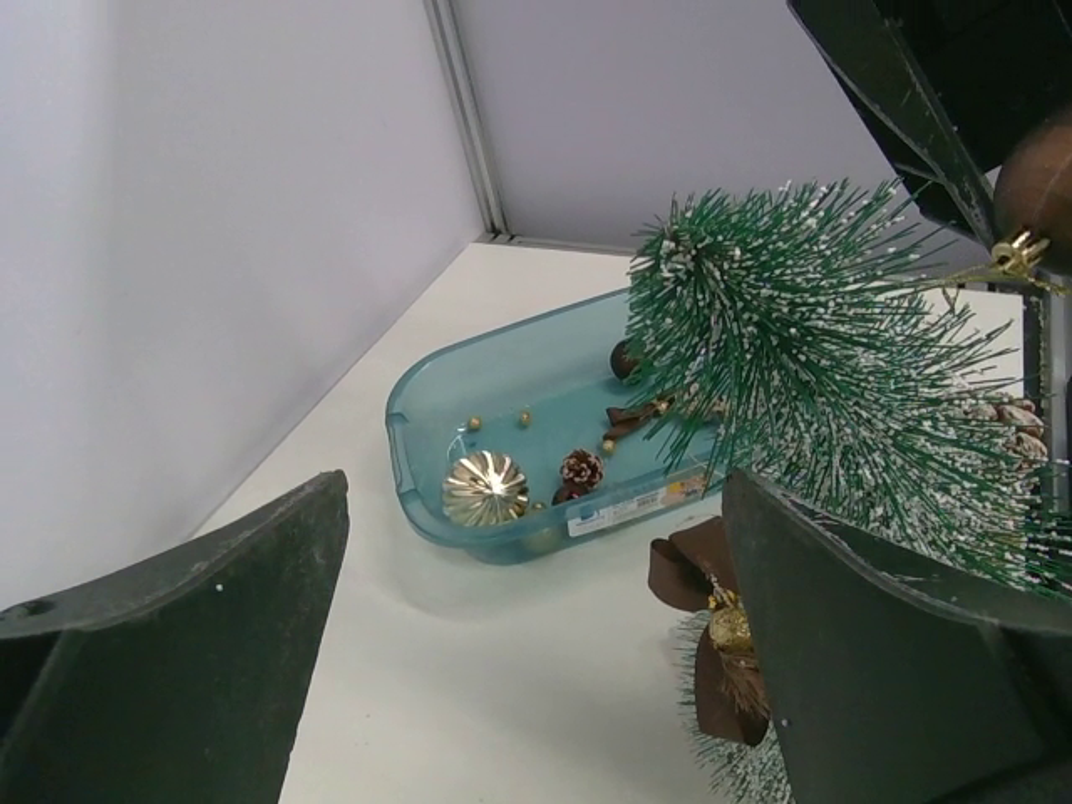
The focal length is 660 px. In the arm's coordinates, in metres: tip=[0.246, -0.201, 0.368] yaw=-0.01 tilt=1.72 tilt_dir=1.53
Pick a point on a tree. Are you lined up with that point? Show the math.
Tree: pixel (804, 352)
Where the gripper would land if it went straight down: below the image
Offset right in the image: about 0.063 m
Offset up in the image: about 0.014 m
Image right, in the arm's axes = (cos(yaw), sin(yaw)) = (cos(-0.01), sin(-0.01)) = (1.000, -0.010)
Image up, in the arm's axes = (-sin(yaw), cos(yaw)) = (0.010, 1.000)
Move = offset right * image right + offset up * image up = 0.063 * (1.000, -0.010) + 0.014 * (0.010, 1.000) = (0.063, 0.013) m
Target = tip + move = (0.246, -0.201) + (0.063, 0.013) = (0.309, -0.188) m
Length of the move = sqrt(0.063^2 + 0.013^2) = 0.064 m
Lined up (within 0.02 m)? 0.064 >= 0.02, so no
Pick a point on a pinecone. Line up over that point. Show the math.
Pinecone: pixel (582, 471)
Where the gripper would land if it went straight down: below the image
Offset right in the image: about -0.028 m
Offset up in the image: about 0.302 m
Image right, in the arm's axes = (cos(yaw), sin(yaw)) = (cos(-0.01), sin(-0.01)) = (1.000, -0.010)
Image up, in the arm's axes = (-sin(yaw), cos(yaw)) = (0.010, 1.000)
Move = offset right * image right + offset up * image up = -0.028 * (1.000, -0.010) + 0.302 * (0.010, 1.000) = (-0.025, 0.302) m
Target = tip + move = (0.246, -0.201) + (-0.025, 0.302) = (0.221, 0.101) m
Length of the move = sqrt((-0.025)^2 + 0.302^2) = 0.303 m
Lined up already (within 0.02 m)? 0.303 >= 0.02, so no
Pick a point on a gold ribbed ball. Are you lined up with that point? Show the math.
Gold ribbed ball: pixel (488, 486)
Where the gripper would land if it went straight down: below the image
Offset right in the image: about -0.105 m
Offset up in the image: about 0.271 m
Image right, in the arm's axes = (cos(yaw), sin(yaw)) = (cos(-0.01), sin(-0.01)) = (1.000, -0.010)
Image up, in the arm's axes = (-sin(yaw), cos(yaw)) = (0.010, 1.000)
Move = offset right * image right + offset up * image up = -0.105 * (1.000, -0.010) + 0.271 * (0.010, 1.000) = (-0.102, 0.272) m
Target = tip + move = (0.246, -0.201) + (-0.102, 0.272) = (0.144, 0.071) m
Length of the move = sqrt((-0.102)^2 + 0.272^2) = 0.290 m
Lined up (within 0.02 m)? 0.290 >= 0.02, so no
